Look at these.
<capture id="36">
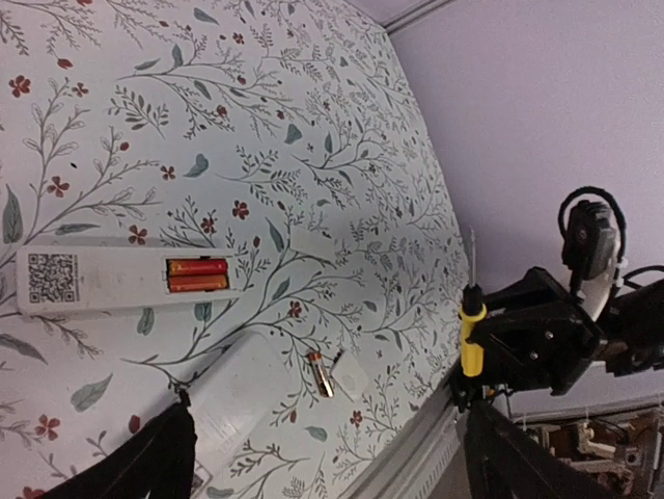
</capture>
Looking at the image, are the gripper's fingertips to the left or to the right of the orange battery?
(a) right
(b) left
(a) right
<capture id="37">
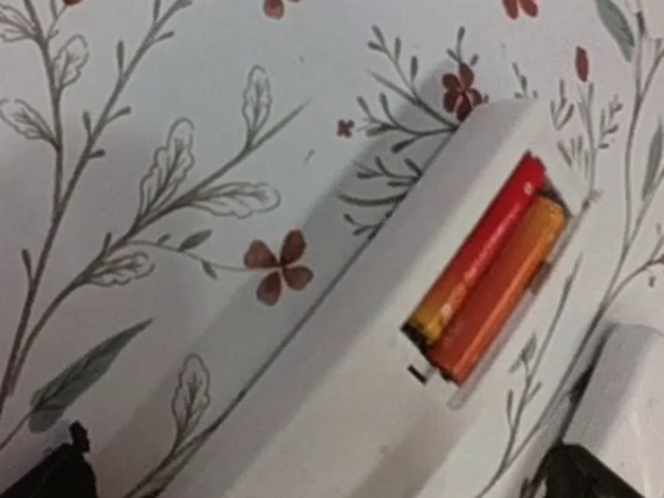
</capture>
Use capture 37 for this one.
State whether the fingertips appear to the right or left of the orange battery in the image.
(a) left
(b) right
(a) left
